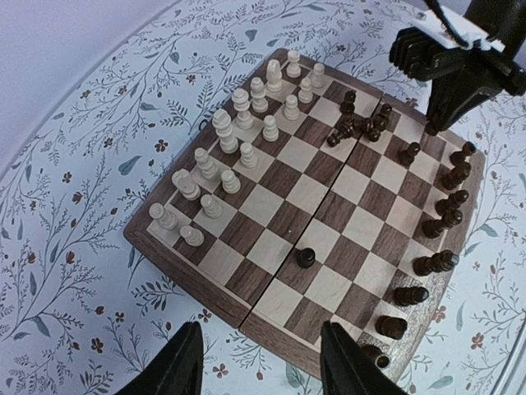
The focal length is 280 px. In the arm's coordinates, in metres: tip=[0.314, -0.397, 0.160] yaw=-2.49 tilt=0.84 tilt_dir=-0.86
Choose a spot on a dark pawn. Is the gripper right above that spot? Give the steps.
Dark pawn: at (466, 148)
Going straight down, the gripper lands at: (272, 318)
Error right in the picture ≈ 0.196 m
Error up in the picture ≈ 0.137 m
Picture right, in the arm's axes = (cos(yaw), sin(yaw)) = (cos(-2.49), sin(-2.49)) = (-0.795, -0.606)
Picture up, in the arm's axes = (-sin(yaw), cos(yaw)) = (0.606, -0.795)
Move = error right * picture right + error up * picture up = 0.196 * (-0.795, -0.606) + 0.137 * (0.606, -0.795) = (-0.073, -0.228) m
New position = tip + move = (0.314, -0.397) + (-0.073, -0.228) = (0.241, -0.625) m
Distance to move = sqrt((-0.073)^2 + (-0.228)^2) = 0.239 m
Lined up (within 0.02 m)? 0.239 >= 0.02, so no
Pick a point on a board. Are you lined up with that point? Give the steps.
Board: at (343, 201)
Going straight down, the gripper lands at: (272, 318)
Error right in the picture ≈ 0.066 m
Error up in the picture ≈ 0.098 m
Picture right, in the arm's axes = (cos(yaw), sin(yaw)) = (cos(-2.49), sin(-2.49)) = (-0.795, -0.606)
Picture up, in the arm's axes = (-sin(yaw), cos(yaw)) = (0.606, -0.795)
Move = error right * picture right + error up * picture up = 0.066 * (-0.795, -0.606) + 0.098 * (0.606, -0.795) = (0.007, -0.118) m
New position = tip + move = (0.314, -0.397) + (0.007, -0.118) = (0.321, -0.515) m
Distance to move = sqrt(0.007^2 + (-0.118)^2) = 0.118 m
Lined up (within 0.02 m)? 0.118 >= 0.02, so no
